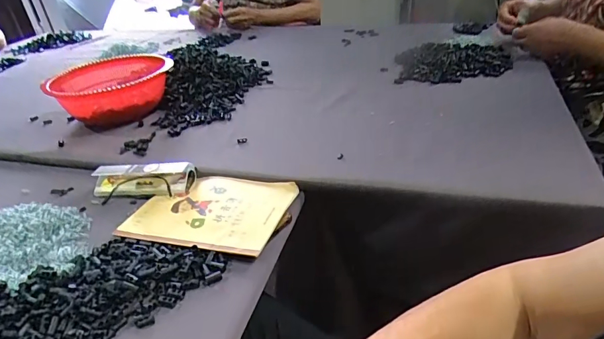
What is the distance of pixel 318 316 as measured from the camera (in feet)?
2.422

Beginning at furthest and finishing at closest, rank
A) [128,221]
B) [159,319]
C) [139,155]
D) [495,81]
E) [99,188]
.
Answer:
1. [495,81]
2. [139,155]
3. [99,188]
4. [128,221]
5. [159,319]

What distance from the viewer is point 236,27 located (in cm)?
152.9

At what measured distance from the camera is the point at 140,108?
2.647 ft

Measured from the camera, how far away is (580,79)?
35.94 inches

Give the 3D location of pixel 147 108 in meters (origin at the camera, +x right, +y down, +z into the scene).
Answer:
(-0.313, -0.124, 0.827)

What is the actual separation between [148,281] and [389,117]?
1.555 ft

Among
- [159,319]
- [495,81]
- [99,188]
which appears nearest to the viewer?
[159,319]

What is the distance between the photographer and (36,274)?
1.530 ft

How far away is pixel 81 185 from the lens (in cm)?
67.4

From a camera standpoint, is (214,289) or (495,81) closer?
(214,289)

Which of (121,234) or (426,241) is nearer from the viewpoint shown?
(121,234)

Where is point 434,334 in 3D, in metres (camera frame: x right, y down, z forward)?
(0.108, 0.134, 0.331)

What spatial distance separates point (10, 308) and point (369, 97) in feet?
2.099

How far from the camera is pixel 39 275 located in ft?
1.525

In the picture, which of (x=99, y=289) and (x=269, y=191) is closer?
(x=99, y=289)

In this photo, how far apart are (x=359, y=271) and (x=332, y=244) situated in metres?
0.067

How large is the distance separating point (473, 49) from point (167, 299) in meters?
0.887

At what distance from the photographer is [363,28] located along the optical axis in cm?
137.1

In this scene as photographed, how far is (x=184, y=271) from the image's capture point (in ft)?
1.510

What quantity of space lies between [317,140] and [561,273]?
0.441 m

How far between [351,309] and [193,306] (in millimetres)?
369

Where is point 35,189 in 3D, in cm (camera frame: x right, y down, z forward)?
(-44.5, 3.3, 68.1)
